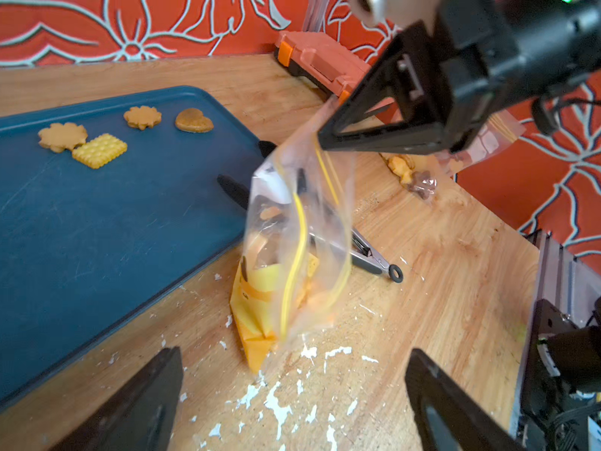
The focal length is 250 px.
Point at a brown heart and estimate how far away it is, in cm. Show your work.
Location: (191, 121)
Endpoints: (175, 120), (210, 120)
Apparent size = 210 - 175 = 35 px
Physical size ~ 4.9 cm
Depth = focal length * physical size / apparent size = 250 * 4.9 / 35 = 35.0 cm
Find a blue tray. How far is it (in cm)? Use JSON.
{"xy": [61, 245], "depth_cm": 23.2}
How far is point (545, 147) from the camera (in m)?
0.50
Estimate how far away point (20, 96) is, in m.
0.32
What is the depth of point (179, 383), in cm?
9.9
